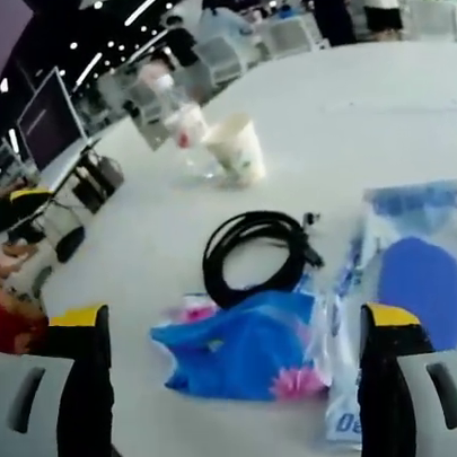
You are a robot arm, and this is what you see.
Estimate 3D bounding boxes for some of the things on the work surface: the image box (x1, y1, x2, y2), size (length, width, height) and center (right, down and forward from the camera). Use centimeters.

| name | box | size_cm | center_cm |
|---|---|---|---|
| blue plastic package | [150, 291, 325, 401] | [11.9, 6.9, 4.5] | [0.5, 9.2, 15.6] |

